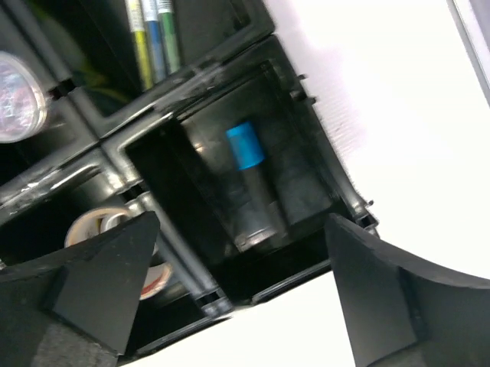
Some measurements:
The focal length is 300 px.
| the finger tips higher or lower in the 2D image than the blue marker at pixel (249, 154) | lower |
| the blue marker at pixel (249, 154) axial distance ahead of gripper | 95 mm |
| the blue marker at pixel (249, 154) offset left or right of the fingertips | right by 3 mm |
